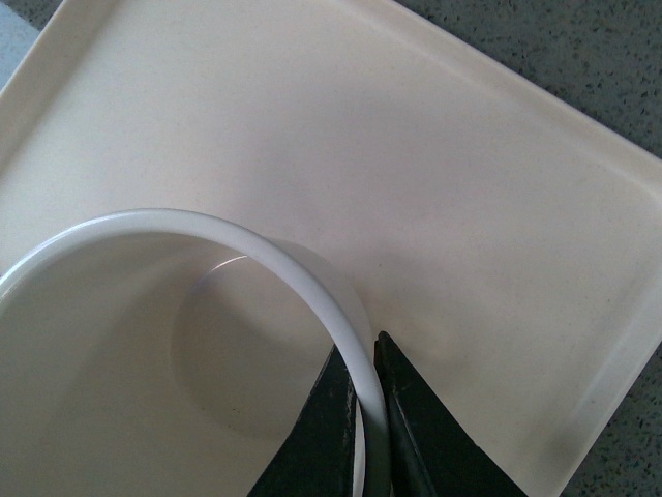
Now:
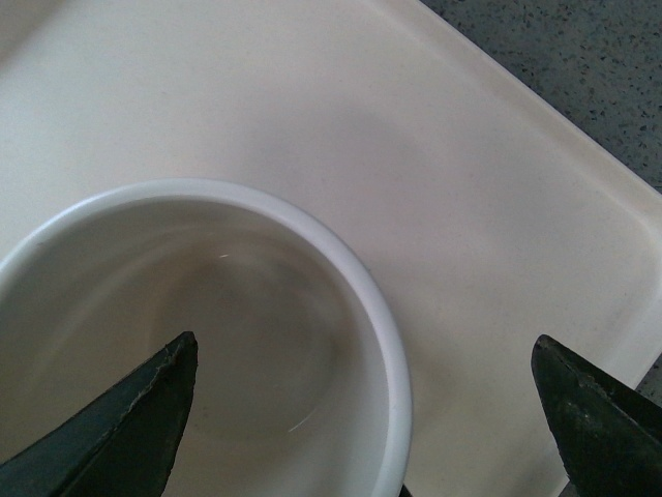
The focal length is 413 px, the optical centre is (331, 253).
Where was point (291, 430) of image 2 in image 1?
hidden
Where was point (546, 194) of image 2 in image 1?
[546, 173]
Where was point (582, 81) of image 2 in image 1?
[575, 56]
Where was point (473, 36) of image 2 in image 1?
[459, 29]
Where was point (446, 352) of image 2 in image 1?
[460, 335]
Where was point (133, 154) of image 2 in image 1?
[158, 184]
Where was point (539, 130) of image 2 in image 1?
[533, 112]
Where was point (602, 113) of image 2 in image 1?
[599, 85]
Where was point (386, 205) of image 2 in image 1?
[390, 203]
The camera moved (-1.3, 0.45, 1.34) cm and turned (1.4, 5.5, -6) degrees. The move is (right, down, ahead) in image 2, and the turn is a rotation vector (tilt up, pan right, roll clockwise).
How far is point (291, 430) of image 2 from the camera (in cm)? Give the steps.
Same point in image 1: hidden, so can't triangulate
Depth ≈ 16.3 cm
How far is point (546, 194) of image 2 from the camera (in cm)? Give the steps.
Same point in image 1: (546, 173)
Lens distortion: small
Corrected for the turn = (546, 173) rotated by (-1.4, -5.5, 6) degrees = (503, 206)
Disparity in x = 503 − 546 = -43 px
Pixels from centre = 503 − 331 = 172 px
Depth = (focal length × move right − pixels from centre × move ahead) / disparity = (413 × (-1.3) − 172 × 1.34) / (-43) = (-536.9 − 230.48) / (-43) = -767.38 / (-43) = 17.8 cm
